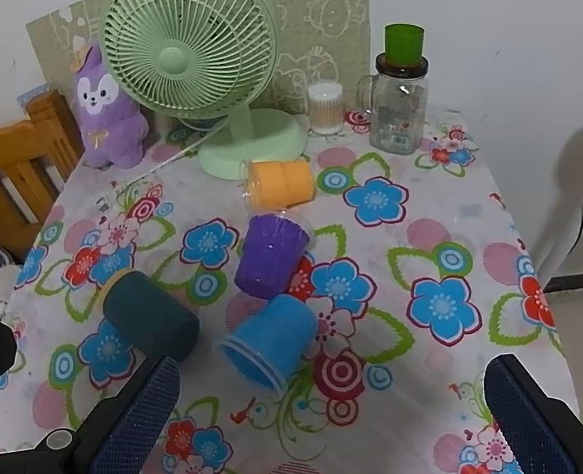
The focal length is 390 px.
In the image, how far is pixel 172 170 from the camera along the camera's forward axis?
23.56 inches

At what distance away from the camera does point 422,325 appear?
36.9 cm

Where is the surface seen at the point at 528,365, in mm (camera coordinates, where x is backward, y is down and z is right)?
(-319, 129, 236)

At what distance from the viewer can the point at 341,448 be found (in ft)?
0.98

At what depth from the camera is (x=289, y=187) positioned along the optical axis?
465 millimetres

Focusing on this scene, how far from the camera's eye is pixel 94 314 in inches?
16.93

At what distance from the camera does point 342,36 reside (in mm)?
560

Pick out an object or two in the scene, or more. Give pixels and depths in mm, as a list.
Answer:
- blue cup (270, 342): 312 mm

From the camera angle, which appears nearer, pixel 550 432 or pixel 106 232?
pixel 550 432

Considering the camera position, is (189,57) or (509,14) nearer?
(189,57)

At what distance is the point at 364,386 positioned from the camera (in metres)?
0.34

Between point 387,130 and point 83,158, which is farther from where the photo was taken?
point 83,158

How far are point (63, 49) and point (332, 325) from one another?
2.151ft

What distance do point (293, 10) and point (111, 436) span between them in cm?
60.7

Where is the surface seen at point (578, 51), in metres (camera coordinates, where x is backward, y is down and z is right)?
(-0.513, -0.359, 0.525)

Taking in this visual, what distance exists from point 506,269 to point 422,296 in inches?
4.49

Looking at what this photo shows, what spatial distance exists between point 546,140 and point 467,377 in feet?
2.01

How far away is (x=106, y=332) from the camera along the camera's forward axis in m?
0.41
